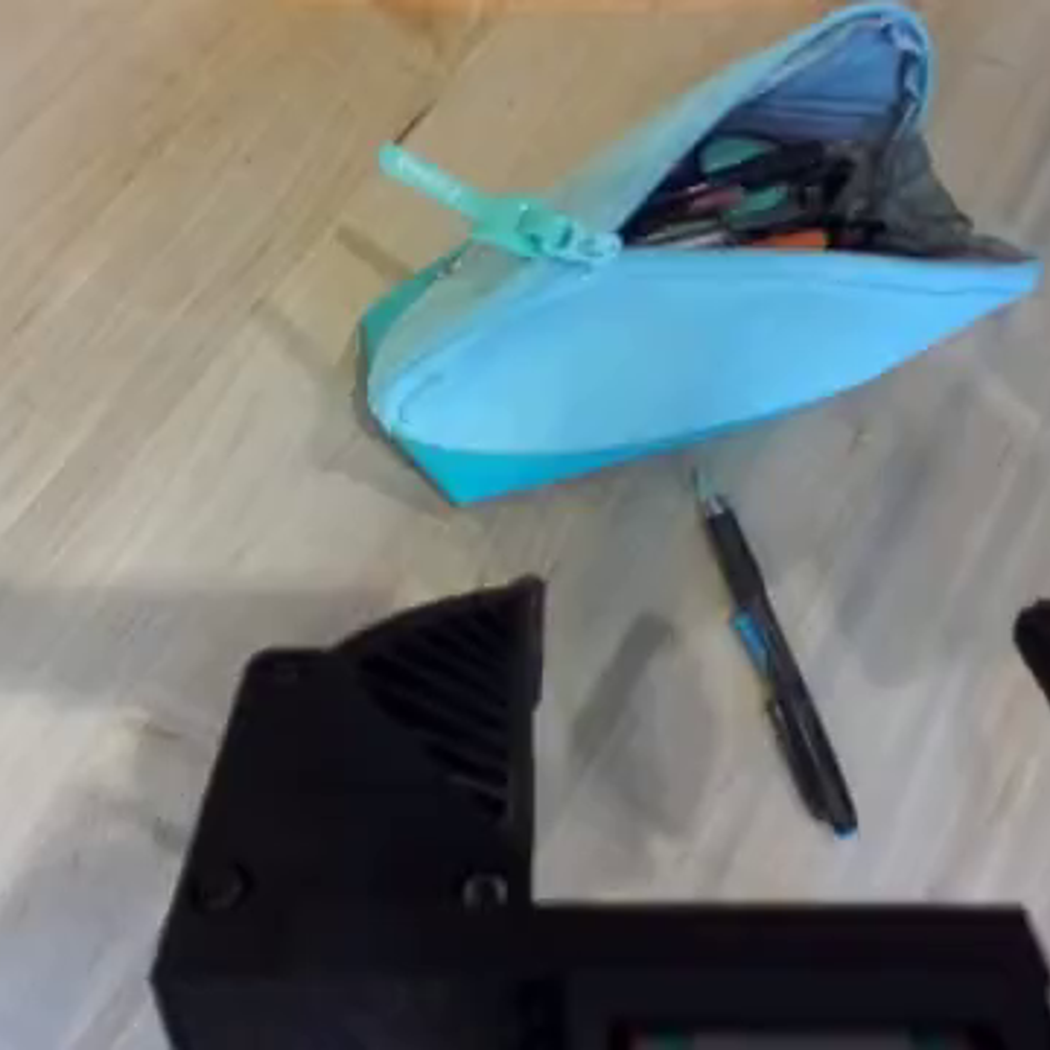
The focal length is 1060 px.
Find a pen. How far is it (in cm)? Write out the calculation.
Location: (809, 756)
Edge pixels: (695, 474), (842, 836)
Apparent size = sqrt((842 - 695)^2 + (836 - 474)^2) = 391 px
Real size: about 14.4 cm
Depth = focal length * real size / apparent size = 1060 * 14.4 / 391 = 39.0 cm
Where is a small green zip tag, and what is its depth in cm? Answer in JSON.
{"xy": [517, 223], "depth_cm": 29.2}
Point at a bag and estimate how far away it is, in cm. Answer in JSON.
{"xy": [576, 348], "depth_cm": 31.7}
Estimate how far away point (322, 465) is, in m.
0.357
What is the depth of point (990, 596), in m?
0.439
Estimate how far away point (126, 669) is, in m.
0.326
